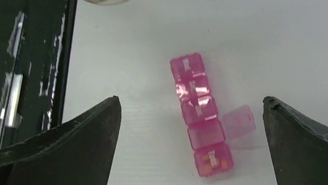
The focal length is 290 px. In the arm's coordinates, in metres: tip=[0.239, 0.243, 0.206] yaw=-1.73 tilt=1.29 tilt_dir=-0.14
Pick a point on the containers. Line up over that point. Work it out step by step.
Containers: at (199, 113)
Going straight down, the gripper lands at: (201, 148)
Offset right in the image ≈ -0.002 m
Offset up in the image ≈ 0.037 m
Image right, in the arm's axes = (cos(yaw), sin(yaw)) = (cos(-1.73), sin(-1.73)) = (-0.159, -0.987)
Image up, in the arm's axes = (-sin(yaw), cos(yaw)) = (0.987, -0.159)
Move = offset right × image right + offset up × image up = -0.002 × (-0.159, -0.987) + 0.037 × (0.987, -0.159) = (0.037, -0.004) m
New position = tip + move = (0.239, 0.243) + (0.037, -0.004) = (0.276, 0.239) m
Distance to move = √(0.037² + (-0.004)²) = 0.037 m
Lined up already (within 0.02 m)? 0.037 ≥ 0.02, so no
